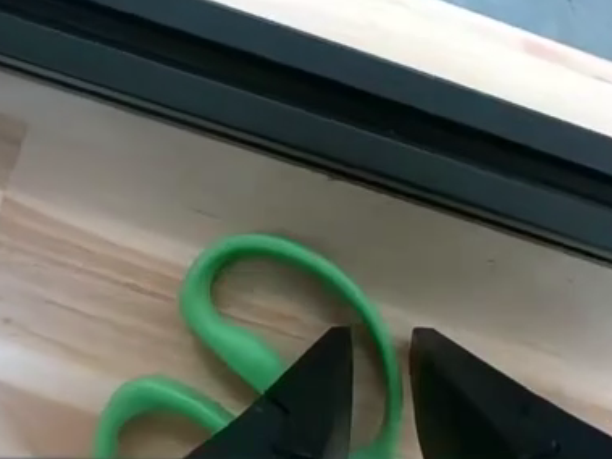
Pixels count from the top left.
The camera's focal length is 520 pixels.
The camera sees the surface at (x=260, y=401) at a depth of 7.1 cm.
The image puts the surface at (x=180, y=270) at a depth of 10.1 cm.
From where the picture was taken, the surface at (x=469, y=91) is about 9.4 cm away.
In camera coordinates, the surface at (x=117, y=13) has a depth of 9.8 cm.
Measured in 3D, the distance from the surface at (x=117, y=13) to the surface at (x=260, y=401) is 7.3 cm.
